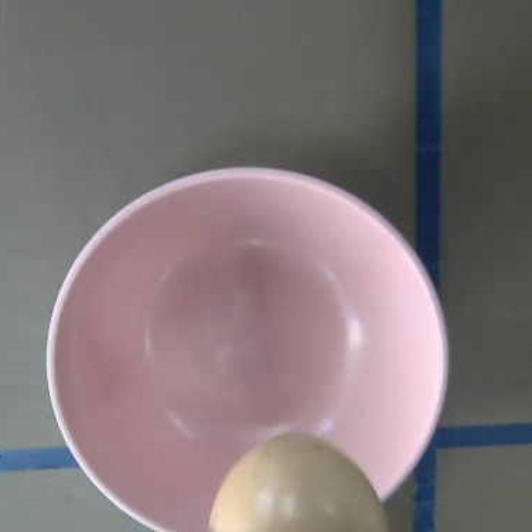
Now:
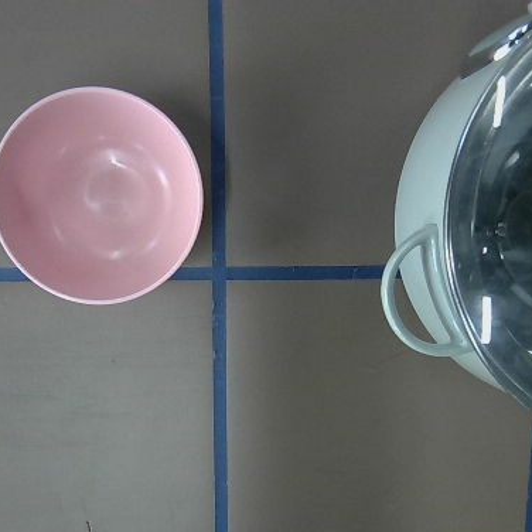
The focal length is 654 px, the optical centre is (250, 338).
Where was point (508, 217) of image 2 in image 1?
out of view
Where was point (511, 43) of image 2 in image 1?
out of view
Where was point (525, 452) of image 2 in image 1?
out of view
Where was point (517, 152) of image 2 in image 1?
out of view
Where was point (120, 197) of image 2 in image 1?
[263, 332]
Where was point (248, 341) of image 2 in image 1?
out of view
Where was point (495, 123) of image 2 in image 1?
out of view
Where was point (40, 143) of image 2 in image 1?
[129, 265]
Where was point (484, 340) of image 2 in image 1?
out of view
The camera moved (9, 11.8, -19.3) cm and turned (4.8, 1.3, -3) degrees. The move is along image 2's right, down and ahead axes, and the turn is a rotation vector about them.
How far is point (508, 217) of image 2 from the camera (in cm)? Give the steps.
Match in image 1: out of view, so can't triangulate
Estimated depth: about 42.5 cm
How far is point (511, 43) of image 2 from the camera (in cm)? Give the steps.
Match in image 1: out of view, so can't triangulate
Estimated depth: about 34.2 cm
